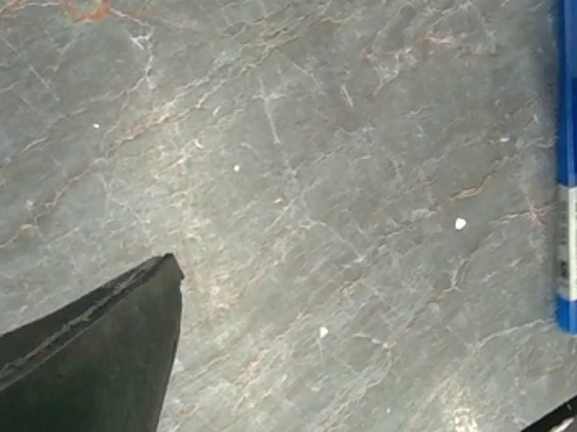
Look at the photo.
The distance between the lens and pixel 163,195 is 317 millimeters.
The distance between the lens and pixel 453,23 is 365 millimeters.
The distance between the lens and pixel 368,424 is 387 millimeters.
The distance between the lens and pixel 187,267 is 327 millimeters.
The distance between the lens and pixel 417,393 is 398 millimeters.
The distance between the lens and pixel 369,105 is 352 millimeters.
